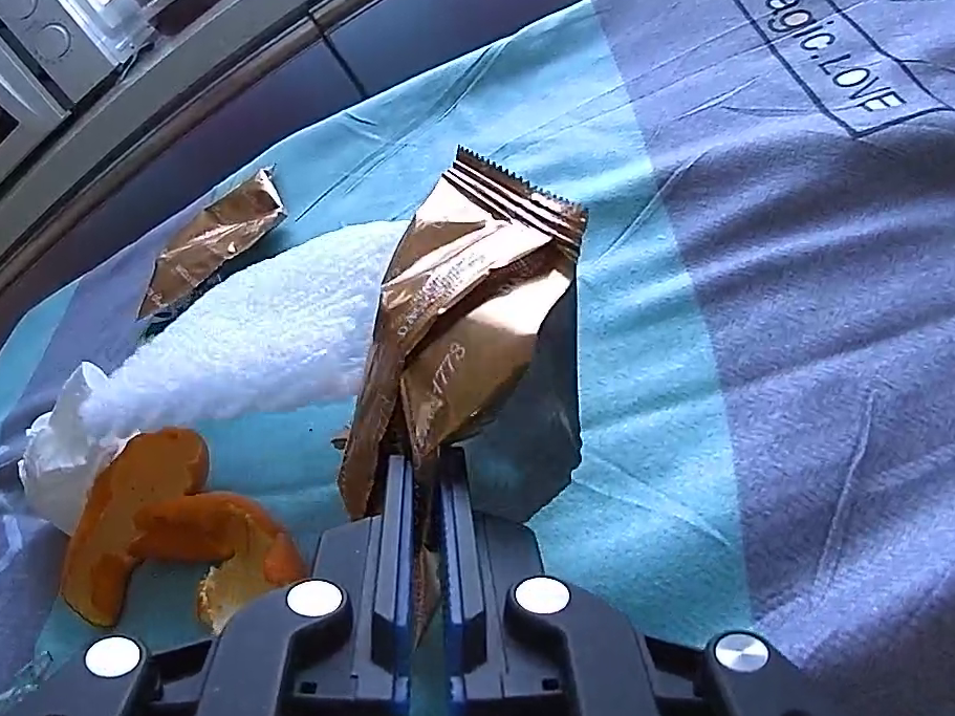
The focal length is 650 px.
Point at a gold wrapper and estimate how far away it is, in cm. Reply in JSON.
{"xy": [247, 212], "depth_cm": 32.0}
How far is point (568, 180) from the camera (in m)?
0.220
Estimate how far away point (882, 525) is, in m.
0.096
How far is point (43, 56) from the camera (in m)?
0.685
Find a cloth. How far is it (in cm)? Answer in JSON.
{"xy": [917, 311], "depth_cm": 11.8}
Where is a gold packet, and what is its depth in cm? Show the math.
Position in the image: (480, 278)
Edges: (376, 325), (575, 371)
Apparent size = √((575 - 376)² + (371 - 325)²) = 204 px
Actual size ≈ 3.9 cm
Depth = focal length · actual size / apparent size = 650 · 3.9 / 204 = 12.4 cm
